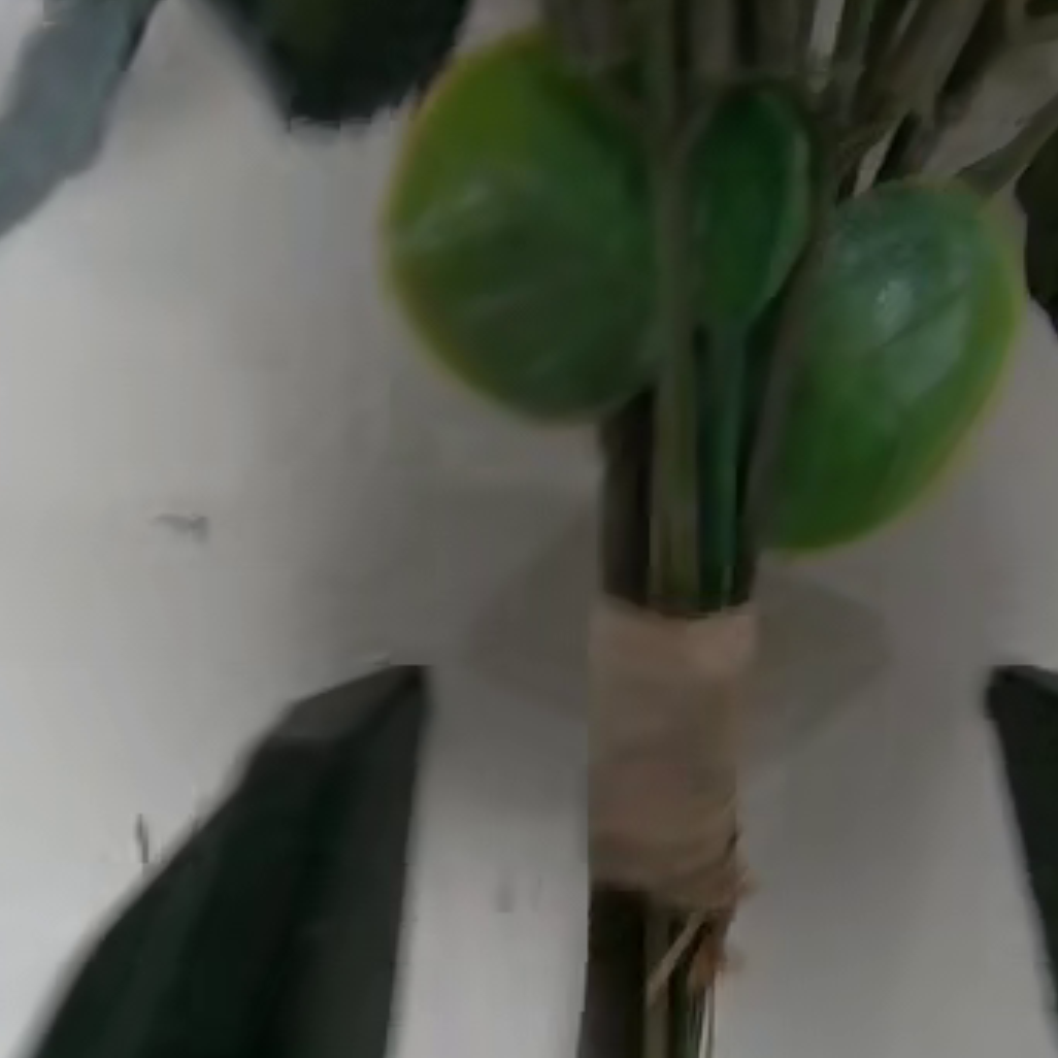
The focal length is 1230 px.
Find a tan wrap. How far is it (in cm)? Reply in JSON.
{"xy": [672, 753], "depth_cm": 9.2}
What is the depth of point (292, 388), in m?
0.104
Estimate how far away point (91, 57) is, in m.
0.088
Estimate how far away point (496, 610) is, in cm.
10.7
